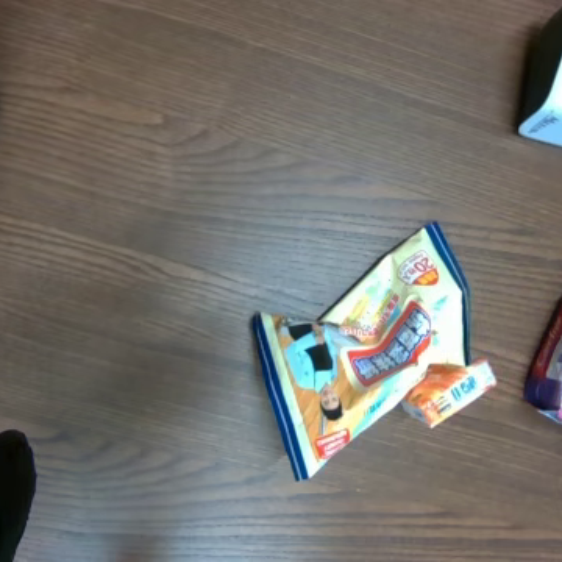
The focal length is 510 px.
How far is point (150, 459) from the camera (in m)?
0.43
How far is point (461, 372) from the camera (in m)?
0.43
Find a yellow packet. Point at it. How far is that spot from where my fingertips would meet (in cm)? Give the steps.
Where the fingertips would meet: at (288, 461), depth ≈ 9.5 cm
Yellow packet: at (344, 361), depth ≈ 42.0 cm
Forward = object depth − fingertip depth = 42.0 − 9.5 = 32.5 cm
Right of the fingertips ≈ 4.3 cm
Down from the fingertips ≈ 3.2 cm
Distance = √(forward² + right² + down²) = √(32.5² + 4.3² + 3.2²) = 32.9 cm
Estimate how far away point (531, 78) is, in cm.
50.0
